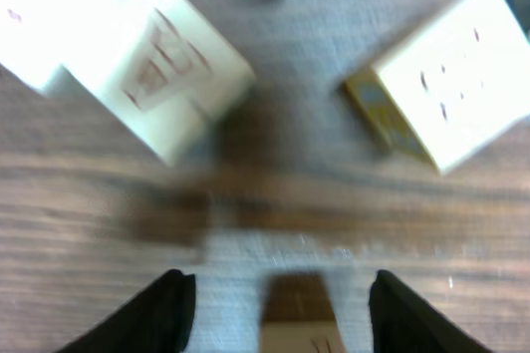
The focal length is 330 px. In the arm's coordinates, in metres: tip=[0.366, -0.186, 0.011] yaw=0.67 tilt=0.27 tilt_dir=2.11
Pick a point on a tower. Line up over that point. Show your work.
Tower: pixel (297, 315)
Where the gripper would land: (266, 262)
Gap right in the image: about 0.012 m
Gap up in the image: about -0.022 m
Image right, in the arm's axes = (cos(yaw), sin(yaw)) = (cos(0.67), sin(0.67)) = (0.784, 0.621)
Image up, in the arm's axes = (-sin(yaw), cos(yaw)) = (-0.621, 0.784)
Move = gap right * image right + gap up * image up = 0.012 * (0.784, 0.621) + (-0.022) * (-0.621, 0.784) = (0.023, -0.010) m
Target = tip + move = (0.366, -0.186) + (0.023, -0.010) = (0.389, -0.196) m
Length of the move = sqrt(0.023^2 + (-0.010)^2) = 0.025 m
Lined up to begin with (within 0.02 m)? 0.025 >= 0.02, so no
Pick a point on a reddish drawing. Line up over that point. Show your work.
Reddish drawing: pixel (165, 68)
Where the gripper would land: (266, 262)
Gap right in the image: about -0.023 m
Gap up in the image: about 0.060 m
Image right, in the arm's axes = (cos(yaw), sin(yaw)) = (cos(0.67), sin(0.67)) = (0.784, 0.621)
Image up, in the arm's axes = (-sin(yaw), cos(yaw)) = (-0.621, 0.784)
Move = gap right * image right + gap up * image up = -0.023 * (0.784, 0.621) + 0.060 * (-0.621, 0.784) = (-0.055, 0.033) m
Target = tip + move = (0.366, -0.186) + (-0.055, 0.033) = (0.311, -0.153) m
Length of the move = sqrt((-0.055)^2 + 0.033^2) = 0.064 m
Lined up to begin with (within 0.02 m)? 0.064 >= 0.02, so no
